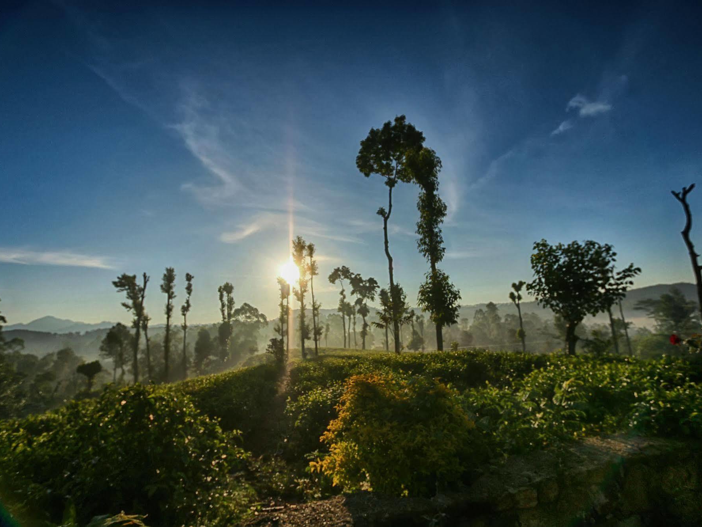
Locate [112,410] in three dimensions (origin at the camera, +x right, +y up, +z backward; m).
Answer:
(-3.04, -1.88, -3.91)

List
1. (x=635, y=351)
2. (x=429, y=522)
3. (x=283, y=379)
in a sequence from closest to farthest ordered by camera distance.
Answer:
(x=429, y=522), (x=283, y=379), (x=635, y=351)

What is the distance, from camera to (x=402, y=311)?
24269mm

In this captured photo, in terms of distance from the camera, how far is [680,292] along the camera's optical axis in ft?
252

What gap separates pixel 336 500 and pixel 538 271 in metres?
13.1

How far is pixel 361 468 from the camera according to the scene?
3744mm

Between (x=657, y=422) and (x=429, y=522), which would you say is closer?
(x=429, y=522)

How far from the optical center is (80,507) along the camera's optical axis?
125 inches

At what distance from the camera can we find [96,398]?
3969 millimetres

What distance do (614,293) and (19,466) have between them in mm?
16791

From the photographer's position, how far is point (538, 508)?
3.29 meters

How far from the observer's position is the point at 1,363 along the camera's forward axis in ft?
103

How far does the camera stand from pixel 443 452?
11.2 ft

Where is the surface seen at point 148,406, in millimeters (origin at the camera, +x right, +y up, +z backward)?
(-2620, -1844, -3971)

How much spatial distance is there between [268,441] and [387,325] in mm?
17219

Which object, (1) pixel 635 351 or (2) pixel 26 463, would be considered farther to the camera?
(1) pixel 635 351

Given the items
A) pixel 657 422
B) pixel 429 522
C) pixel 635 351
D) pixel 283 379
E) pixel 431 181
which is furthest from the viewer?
pixel 635 351

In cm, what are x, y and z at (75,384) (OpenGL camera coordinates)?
(-5391, -2380, -6033)

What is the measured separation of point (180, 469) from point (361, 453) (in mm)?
2295

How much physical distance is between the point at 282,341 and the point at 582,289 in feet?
55.6

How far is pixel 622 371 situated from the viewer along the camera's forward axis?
639cm

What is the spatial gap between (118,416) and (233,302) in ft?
182

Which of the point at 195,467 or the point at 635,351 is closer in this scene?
the point at 195,467
